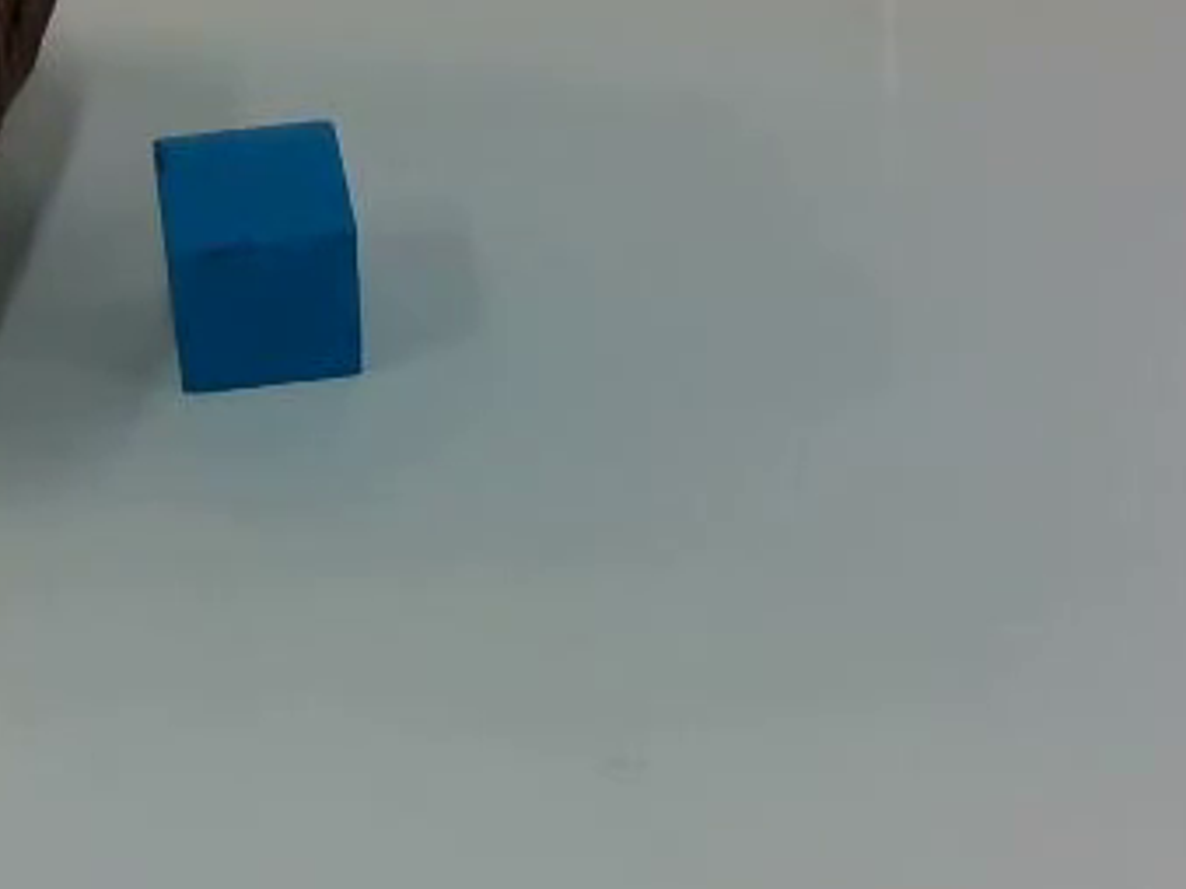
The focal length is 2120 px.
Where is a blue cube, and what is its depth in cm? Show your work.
Location: (264, 253)
Edges: (248, 130), (277, 384)
Apparent size = √((277 - 248)² + (384 - 130)²) = 256 px
Real size ≈ 6.8 cm
Distance from the camera = focal length · real size / apparent size = 2120 · 6.8 / 256 = 56.3 cm
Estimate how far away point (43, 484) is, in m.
0.56
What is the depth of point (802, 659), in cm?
51.0
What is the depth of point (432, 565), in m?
0.54
